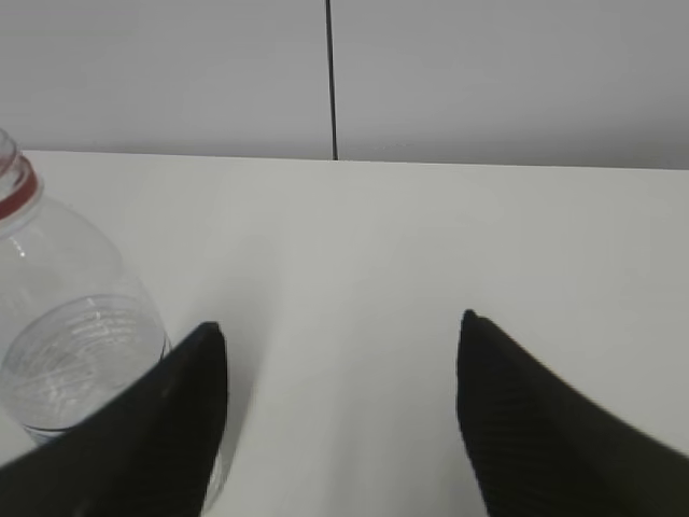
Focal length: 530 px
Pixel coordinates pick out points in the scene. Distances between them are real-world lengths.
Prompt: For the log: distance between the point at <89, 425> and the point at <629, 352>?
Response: Around 14.2 in.

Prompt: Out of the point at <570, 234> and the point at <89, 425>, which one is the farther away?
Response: The point at <570, 234>.

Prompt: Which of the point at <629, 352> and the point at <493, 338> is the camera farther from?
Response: The point at <629, 352>.

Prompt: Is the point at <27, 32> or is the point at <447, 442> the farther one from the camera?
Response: The point at <27, 32>.

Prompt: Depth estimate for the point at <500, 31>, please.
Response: Around 17.5 in.

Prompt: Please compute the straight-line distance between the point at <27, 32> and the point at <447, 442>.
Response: Around 19.4 in.

